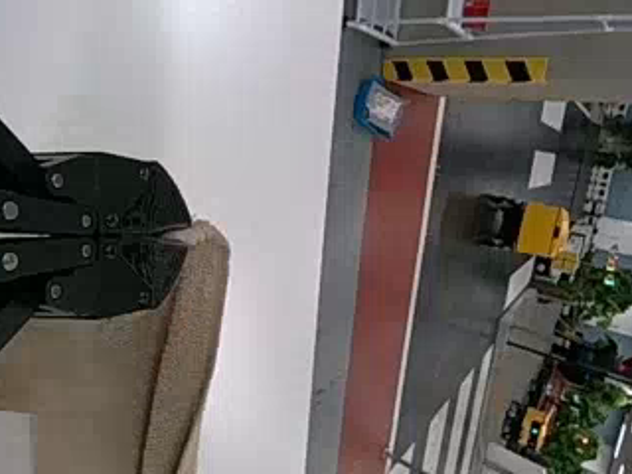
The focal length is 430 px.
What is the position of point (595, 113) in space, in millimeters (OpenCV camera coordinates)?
(6849, -3027, 10151)

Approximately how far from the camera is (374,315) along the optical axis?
109.77 inches

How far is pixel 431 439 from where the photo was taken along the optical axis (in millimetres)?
4472

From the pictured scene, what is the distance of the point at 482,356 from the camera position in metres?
5.69

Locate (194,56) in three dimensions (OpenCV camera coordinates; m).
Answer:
(-0.123, -0.184, 0.438)

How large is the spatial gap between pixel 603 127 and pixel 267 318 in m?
14.29

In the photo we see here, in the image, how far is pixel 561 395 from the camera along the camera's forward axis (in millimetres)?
10449

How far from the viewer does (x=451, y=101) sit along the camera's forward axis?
312.2 cm

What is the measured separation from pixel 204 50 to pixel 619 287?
31.144ft

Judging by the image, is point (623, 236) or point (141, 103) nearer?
point (141, 103)

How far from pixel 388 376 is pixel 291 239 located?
2.82m

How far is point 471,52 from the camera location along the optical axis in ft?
6.47

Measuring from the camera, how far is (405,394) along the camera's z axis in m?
3.59

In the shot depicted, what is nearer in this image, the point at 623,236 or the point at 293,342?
the point at 293,342

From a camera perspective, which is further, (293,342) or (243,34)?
(293,342)

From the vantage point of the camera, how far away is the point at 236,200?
52.5 centimetres

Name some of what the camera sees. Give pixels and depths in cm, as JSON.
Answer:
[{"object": "yellow vehicle", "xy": [542, 230], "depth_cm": 426.9}]

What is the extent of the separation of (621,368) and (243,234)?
727.0 centimetres
